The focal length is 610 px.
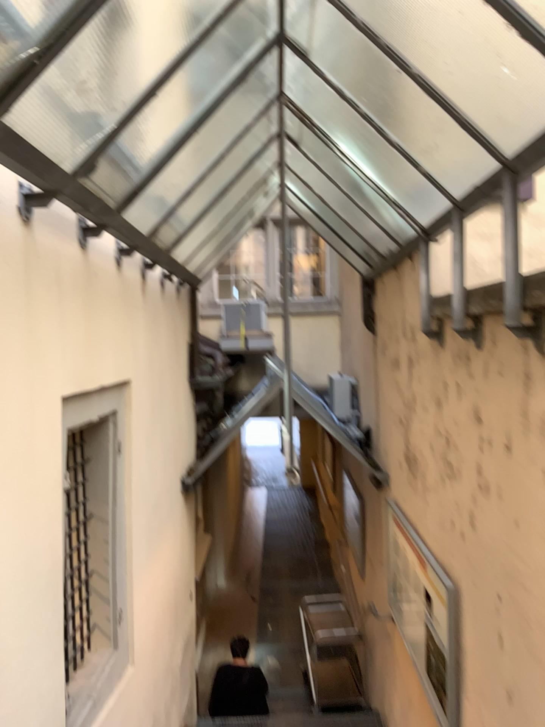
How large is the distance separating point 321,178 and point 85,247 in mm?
1868

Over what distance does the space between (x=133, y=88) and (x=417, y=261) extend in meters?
2.04

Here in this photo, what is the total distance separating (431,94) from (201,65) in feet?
2.74

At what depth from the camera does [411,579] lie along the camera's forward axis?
3969 millimetres

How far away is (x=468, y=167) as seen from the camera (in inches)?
91.3

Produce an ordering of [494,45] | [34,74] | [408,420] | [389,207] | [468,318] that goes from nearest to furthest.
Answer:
[34,74]
[494,45]
[468,318]
[389,207]
[408,420]

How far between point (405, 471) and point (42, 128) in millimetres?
3239

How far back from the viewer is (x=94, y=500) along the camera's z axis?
3471mm

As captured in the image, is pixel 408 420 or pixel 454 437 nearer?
pixel 454 437

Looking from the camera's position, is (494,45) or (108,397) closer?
(494,45)

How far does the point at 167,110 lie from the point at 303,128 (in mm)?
1260

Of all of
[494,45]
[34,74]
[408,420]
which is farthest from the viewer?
[408,420]

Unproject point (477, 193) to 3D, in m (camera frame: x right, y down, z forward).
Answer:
(0.80, -0.67, 2.41)

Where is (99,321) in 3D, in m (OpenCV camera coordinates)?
(-0.86, -0.20, 2.99)

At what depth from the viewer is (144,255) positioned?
11.9 ft

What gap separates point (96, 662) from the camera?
322cm

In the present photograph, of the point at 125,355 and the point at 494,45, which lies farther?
the point at 125,355

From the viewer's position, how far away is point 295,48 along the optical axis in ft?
8.66

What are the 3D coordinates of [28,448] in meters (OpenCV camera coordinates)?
(-0.86, 0.31, 2.12)

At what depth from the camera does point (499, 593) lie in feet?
8.36

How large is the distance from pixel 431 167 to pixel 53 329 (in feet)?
5.52

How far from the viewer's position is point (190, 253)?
14.1 ft

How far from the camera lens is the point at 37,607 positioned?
220 cm
